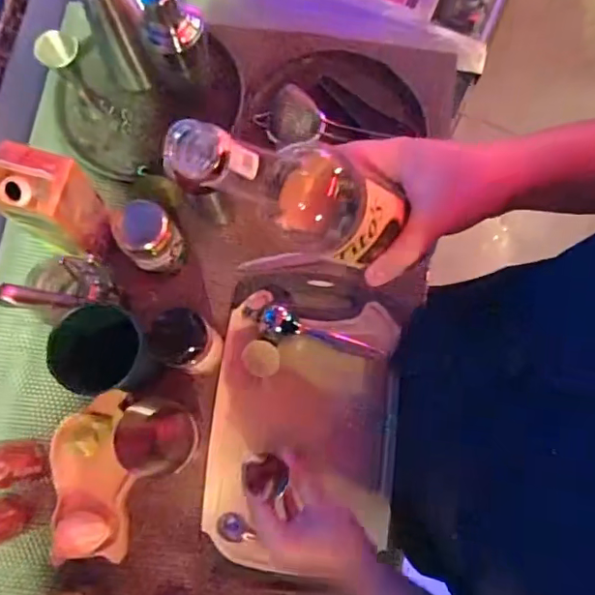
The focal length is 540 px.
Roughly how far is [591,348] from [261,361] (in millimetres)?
406

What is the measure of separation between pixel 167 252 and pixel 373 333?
11.36 inches

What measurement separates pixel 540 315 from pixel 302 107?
442 millimetres

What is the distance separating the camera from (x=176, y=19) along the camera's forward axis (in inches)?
26.62

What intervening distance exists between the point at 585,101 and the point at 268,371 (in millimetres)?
1838

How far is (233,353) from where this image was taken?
2.333ft

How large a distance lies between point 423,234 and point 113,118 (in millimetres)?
597

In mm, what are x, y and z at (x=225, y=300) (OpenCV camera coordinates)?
(-98, 4, 755)

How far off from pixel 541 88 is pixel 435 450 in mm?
1735

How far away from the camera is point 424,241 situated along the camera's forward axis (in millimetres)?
412

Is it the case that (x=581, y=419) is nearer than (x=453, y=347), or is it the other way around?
(x=581, y=419)

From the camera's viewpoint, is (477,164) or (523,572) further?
(523,572)

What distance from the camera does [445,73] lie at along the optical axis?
0.862 metres

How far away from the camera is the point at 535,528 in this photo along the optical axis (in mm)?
567

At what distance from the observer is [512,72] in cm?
190.5

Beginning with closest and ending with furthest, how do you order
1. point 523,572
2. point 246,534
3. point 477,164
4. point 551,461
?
point 477,164 < point 523,572 < point 551,461 < point 246,534

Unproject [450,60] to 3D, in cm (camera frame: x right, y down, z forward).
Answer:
(24.7, -38.1, 85.7)

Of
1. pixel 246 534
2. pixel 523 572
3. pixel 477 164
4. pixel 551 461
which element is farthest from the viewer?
pixel 246 534

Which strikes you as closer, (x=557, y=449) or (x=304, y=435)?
(x=557, y=449)

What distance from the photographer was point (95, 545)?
2.123ft

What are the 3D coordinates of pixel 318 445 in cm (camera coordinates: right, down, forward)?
(2.8, 18.5, 67.3)

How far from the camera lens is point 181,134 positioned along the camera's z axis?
0.280 meters

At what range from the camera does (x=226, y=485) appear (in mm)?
686
